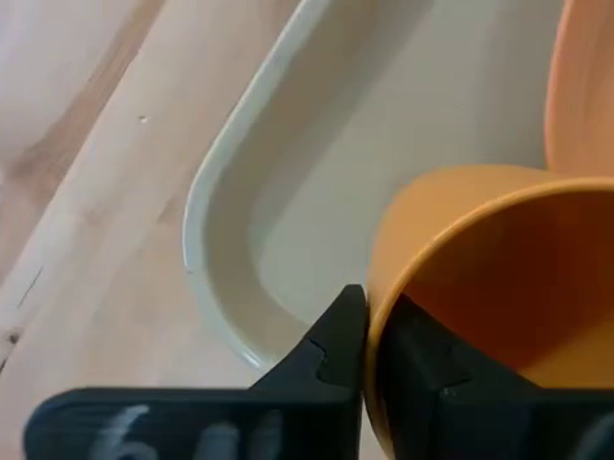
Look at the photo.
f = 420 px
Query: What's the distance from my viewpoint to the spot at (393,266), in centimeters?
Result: Estimated at 8.5 centimeters.
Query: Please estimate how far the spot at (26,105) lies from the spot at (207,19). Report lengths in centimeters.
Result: Roughly 8.9 centimeters.
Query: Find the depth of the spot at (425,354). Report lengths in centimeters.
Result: 6.7 centimeters or so.
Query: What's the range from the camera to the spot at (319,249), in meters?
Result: That's 0.189 meters.
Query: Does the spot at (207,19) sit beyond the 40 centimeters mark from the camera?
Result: nope
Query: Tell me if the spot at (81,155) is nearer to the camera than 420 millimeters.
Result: yep
